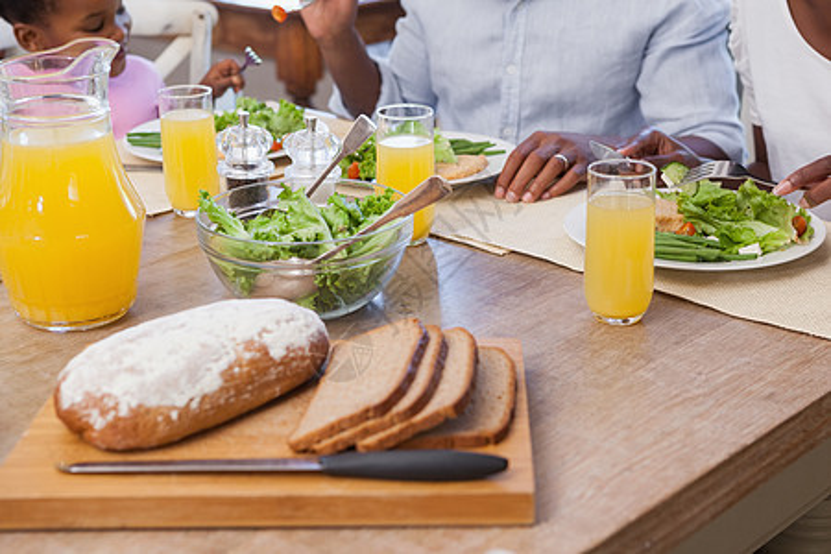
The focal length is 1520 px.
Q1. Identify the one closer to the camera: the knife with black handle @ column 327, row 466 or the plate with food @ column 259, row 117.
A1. The closer one is the knife with black handle.

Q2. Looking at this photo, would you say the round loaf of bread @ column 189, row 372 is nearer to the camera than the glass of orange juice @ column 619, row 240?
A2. Yes

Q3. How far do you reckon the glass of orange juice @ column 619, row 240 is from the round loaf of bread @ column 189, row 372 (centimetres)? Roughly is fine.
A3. Just about 42 cm.

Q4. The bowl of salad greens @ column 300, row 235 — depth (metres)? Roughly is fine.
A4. Approximately 1.38 m.

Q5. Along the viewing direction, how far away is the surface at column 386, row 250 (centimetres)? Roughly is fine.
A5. It's about 139 cm away.

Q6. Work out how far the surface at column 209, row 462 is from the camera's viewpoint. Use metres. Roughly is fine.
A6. Looks like 1.12 m.

